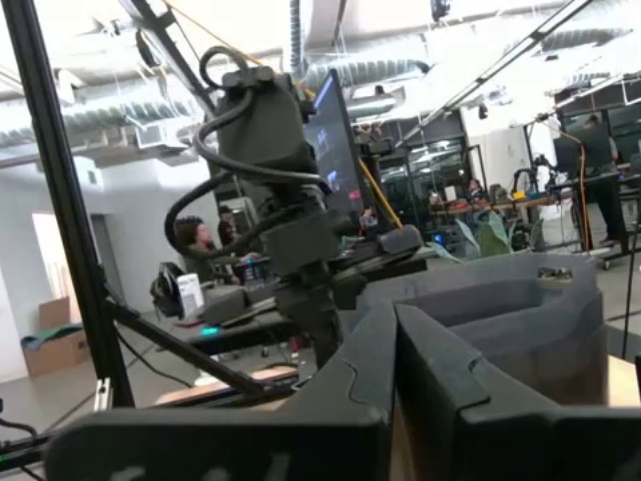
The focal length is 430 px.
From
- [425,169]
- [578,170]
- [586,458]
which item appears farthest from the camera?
[425,169]

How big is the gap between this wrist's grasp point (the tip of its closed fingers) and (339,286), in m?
0.24

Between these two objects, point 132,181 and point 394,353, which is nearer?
point 394,353

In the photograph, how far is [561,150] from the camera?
161.15 inches

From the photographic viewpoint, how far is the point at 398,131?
5.05 m

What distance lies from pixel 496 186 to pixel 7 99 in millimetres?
4722

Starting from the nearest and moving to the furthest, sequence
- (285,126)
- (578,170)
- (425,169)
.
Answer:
(285,126), (578,170), (425,169)

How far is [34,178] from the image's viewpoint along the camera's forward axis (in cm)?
529.2

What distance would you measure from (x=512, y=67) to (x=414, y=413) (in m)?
5.57

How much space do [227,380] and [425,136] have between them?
468.5 cm

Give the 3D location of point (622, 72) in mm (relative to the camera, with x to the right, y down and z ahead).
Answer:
(3390, -1883, 4549)

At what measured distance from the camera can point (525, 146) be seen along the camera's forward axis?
468.3cm

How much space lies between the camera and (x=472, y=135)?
4.95 meters

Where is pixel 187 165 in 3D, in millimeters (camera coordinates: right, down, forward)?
(-1554, -891, 5263)

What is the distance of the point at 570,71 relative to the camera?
4.69 meters

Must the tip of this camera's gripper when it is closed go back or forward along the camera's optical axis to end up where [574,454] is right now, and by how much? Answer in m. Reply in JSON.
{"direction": "back", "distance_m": 0.074}

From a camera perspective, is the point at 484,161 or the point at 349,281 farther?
the point at 484,161

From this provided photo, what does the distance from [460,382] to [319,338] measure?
292mm

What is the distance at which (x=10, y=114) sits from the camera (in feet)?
13.24

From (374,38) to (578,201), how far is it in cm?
254.4

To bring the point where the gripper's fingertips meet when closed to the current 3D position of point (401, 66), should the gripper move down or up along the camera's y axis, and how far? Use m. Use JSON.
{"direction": "up", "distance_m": 1.802}

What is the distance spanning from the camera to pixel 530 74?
476.6 centimetres

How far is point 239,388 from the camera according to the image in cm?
77.5

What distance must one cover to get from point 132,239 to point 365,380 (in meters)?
5.43

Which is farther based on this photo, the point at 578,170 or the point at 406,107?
the point at 406,107

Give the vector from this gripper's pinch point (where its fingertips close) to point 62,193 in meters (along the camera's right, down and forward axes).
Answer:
(-0.448, -0.098, 0.648)

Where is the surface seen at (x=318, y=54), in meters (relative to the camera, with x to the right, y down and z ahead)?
(-0.012, -1.743, 4.067)
